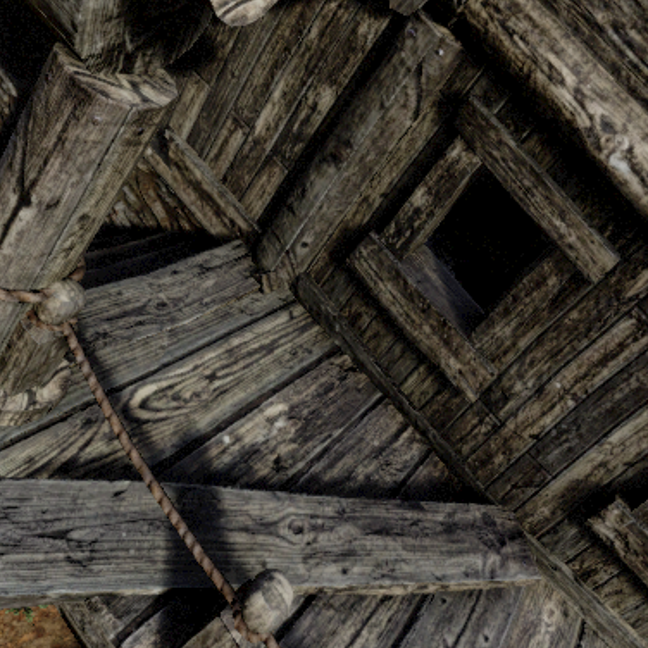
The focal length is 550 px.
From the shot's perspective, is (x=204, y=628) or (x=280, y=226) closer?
(x=204, y=628)

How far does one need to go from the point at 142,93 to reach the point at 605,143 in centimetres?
240

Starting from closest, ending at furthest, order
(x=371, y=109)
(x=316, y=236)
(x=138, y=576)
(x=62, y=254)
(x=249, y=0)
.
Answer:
(x=249, y=0), (x=62, y=254), (x=138, y=576), (x=371, y=109), (x=316, y=236)

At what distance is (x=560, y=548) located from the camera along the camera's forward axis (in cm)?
397

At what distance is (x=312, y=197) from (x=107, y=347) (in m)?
1.67

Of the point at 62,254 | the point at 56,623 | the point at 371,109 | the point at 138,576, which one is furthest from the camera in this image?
the point at 56,623

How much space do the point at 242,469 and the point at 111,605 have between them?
92cm

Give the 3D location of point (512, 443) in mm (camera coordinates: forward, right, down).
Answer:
(3901, 1342, 824)

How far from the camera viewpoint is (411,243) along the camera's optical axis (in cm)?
380

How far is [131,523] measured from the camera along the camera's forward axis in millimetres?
2867

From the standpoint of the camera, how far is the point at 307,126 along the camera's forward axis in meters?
3.92

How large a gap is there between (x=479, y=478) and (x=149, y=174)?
3.74m

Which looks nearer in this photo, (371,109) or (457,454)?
(371,109)

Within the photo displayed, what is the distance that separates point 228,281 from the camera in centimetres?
416

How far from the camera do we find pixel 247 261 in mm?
4378

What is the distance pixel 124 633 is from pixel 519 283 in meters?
2.79

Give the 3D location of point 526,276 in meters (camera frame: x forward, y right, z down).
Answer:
(3.44, 1.31, -0.32)

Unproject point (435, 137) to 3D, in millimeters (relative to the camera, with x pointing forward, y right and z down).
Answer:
(3535, 753, -1265)

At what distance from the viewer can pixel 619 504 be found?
11.5 ft

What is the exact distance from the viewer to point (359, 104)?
11.6 feet

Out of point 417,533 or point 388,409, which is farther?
point 388,409

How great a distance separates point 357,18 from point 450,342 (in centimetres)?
230

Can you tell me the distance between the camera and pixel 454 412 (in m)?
4.09
